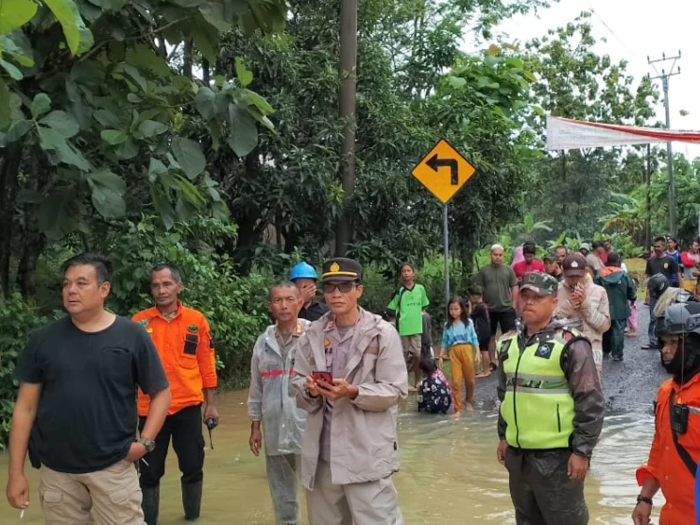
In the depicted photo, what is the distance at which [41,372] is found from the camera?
4.69 meters

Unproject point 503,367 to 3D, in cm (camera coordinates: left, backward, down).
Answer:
(-81, -503, 56)

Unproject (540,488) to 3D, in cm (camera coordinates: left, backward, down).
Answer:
(-96, -478, 114)

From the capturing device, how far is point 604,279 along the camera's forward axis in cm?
1374

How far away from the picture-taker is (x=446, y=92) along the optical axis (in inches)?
653

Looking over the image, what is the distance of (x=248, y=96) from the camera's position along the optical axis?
5.46 metres

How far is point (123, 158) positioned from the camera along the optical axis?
5710mm

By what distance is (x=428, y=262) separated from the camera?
64.5 ft

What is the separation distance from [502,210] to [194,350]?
1131 centimetres

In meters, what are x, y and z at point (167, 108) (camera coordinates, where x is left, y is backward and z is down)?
(1.14, -6.10, -0.97)

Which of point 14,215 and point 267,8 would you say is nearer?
point 267,8

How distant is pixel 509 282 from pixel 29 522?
24.1ft

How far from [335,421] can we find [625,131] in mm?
19911

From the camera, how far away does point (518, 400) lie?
4868mm

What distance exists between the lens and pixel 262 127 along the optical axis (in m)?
13.3

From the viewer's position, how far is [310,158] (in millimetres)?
13636

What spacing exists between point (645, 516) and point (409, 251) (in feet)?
35.0

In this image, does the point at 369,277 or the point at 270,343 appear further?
the point at 369,277

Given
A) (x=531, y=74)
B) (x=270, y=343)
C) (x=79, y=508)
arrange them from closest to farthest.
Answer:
1. (x=79, y=508)
2. (x=270, y=343)
3. (x=531, y=74)

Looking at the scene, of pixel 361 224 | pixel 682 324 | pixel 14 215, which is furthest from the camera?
pixel 361 224

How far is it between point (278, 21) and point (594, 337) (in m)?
4.65

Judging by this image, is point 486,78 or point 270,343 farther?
point 486,78

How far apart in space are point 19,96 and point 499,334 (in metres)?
8.78
